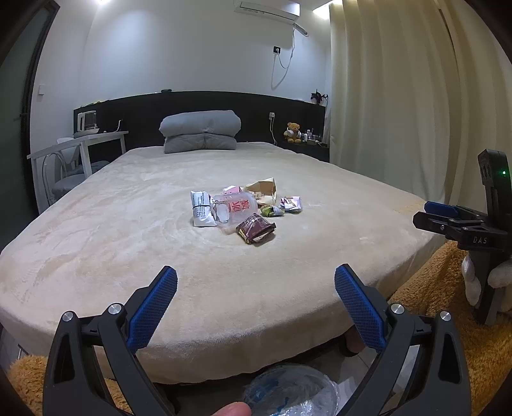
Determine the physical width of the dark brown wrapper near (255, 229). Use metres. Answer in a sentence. The width across the dark brown wrapper near (255, 229) works out to 0.055 metres.
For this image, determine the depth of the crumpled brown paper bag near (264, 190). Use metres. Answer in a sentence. The camera sees the crumpled brown paper bag near (264, 190) at a depth of 0.511 metres.
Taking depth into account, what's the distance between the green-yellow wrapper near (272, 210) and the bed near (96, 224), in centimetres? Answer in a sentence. From the green-yellow wrapper near (272, 210) to the bed near (96, 224) it is 40.8 centimetres.
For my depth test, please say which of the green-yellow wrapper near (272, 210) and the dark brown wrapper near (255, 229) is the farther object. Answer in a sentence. Of the pair the green-yellow wrapper near (272, 210) and the dark brown wrapper near (255, 229), the one farther out is the green-yellow wrapper.
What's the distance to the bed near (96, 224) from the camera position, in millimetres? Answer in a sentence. In this image, the depth of the bed near (96, 224) is roughly 338 millimetres.
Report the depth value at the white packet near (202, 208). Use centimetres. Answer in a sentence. Along the camera's viewing axis, the white packet near (202, 208) is 39.4 centimetres out.
